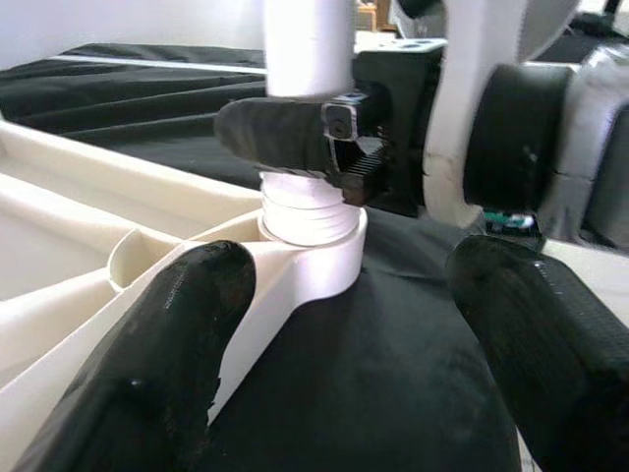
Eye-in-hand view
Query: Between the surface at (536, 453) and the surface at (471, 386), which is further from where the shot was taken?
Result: surface at (471, 386)
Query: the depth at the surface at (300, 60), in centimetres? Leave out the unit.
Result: 14.7
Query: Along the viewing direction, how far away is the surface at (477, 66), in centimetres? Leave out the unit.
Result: 10.6
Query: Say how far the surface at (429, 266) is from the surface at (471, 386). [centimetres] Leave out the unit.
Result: 7.5
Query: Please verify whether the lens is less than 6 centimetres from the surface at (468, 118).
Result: No.
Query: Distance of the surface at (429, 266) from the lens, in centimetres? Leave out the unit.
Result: 22.2
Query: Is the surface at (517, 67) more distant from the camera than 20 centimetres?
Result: No.
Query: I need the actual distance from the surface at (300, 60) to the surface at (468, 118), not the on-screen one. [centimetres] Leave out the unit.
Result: 6.9
